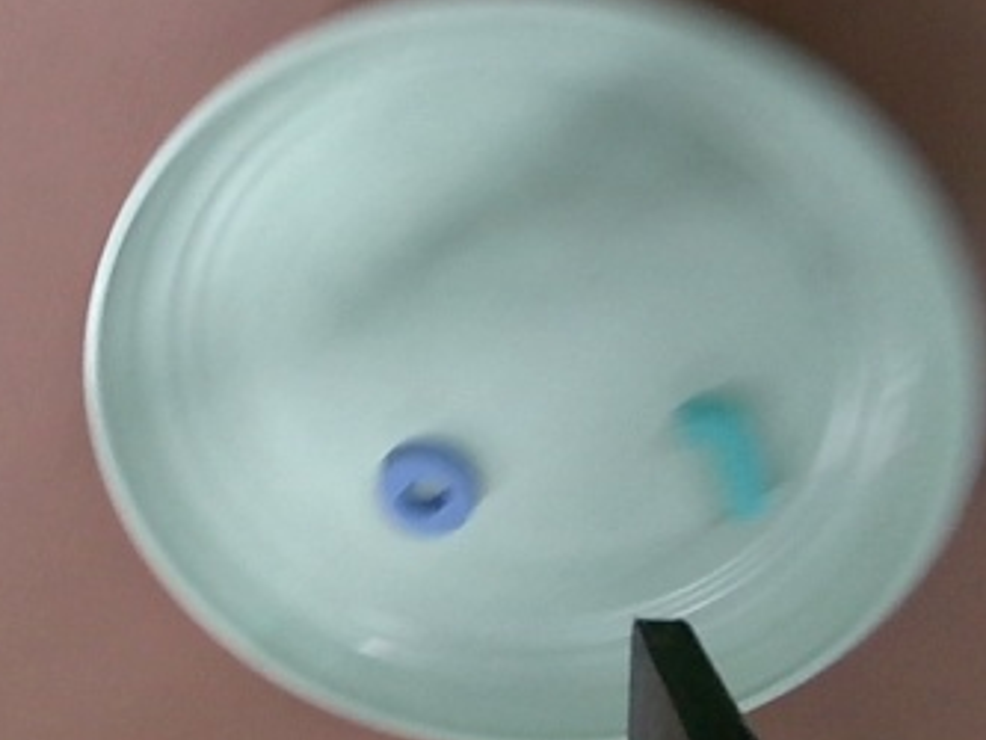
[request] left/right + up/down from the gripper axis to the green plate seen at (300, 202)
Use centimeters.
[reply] 0.5 centimeters to the left, 5.5 centimeters up
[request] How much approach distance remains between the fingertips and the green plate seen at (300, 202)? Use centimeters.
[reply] 10.6 centimeters
